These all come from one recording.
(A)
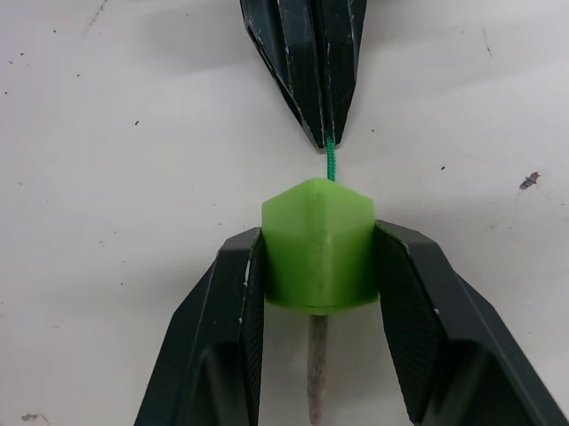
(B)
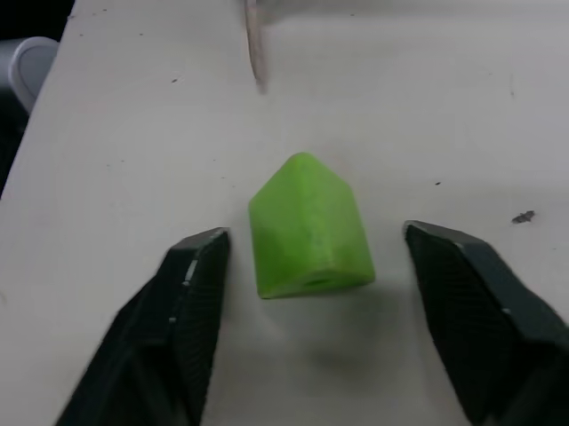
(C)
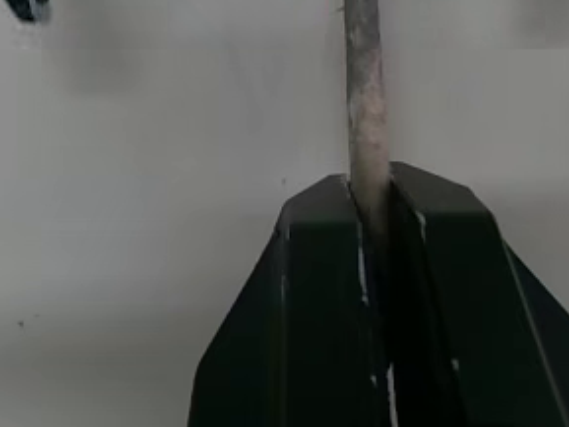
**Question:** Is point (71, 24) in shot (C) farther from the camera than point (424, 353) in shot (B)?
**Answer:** Yep

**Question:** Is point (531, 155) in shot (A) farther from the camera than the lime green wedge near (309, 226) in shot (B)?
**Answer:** Yep

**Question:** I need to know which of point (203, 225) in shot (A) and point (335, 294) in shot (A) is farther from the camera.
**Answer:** point (203, 225) in shot (A)

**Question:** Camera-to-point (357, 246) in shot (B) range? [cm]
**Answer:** 8.9

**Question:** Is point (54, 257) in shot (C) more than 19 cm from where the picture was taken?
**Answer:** Nope

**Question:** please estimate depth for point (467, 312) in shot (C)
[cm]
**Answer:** 6.7

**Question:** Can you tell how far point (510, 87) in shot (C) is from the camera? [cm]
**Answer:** 10.8

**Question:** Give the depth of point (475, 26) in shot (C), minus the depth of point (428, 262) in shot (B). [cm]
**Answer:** 2.1

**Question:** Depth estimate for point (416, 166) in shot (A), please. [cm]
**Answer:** 10.3

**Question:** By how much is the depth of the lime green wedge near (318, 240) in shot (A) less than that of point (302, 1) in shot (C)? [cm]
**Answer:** 3.2

